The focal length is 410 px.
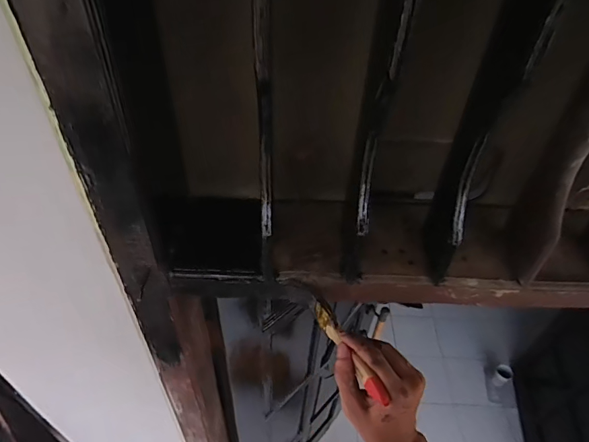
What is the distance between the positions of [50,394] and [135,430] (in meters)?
0.43

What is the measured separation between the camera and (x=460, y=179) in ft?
1.37

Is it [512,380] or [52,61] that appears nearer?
[52,61]

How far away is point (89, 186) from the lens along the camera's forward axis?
38.0cm

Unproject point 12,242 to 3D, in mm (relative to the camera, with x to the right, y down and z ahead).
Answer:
(-1092, 85, 1589)

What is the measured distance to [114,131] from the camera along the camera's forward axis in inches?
13.39

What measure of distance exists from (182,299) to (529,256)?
1.439ft

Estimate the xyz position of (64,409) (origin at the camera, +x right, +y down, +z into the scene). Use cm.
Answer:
(-100.4, 82.4, 179.5)

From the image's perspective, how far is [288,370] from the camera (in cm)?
153.4

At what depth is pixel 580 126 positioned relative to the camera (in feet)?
1.24

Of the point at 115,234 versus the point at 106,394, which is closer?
the point at 115,234

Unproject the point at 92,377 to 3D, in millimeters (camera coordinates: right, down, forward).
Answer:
(-928, 720, 1886)

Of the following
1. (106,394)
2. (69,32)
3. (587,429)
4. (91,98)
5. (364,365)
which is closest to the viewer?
(69,32)

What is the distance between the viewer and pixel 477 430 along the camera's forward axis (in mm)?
2086

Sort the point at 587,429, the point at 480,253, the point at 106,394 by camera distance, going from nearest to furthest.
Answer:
the point at 480,253, the point at 587,429, the point at 106,394

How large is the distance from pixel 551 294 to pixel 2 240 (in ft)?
5.70

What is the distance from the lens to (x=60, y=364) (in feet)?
5.95

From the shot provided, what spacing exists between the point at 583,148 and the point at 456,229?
133 millimetres

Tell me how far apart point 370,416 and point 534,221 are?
27.7cm

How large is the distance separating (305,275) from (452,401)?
2102 mm

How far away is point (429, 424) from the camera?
84.59 inches

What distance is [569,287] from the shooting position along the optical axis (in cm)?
47.5

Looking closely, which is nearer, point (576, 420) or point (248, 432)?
point (248, 432)
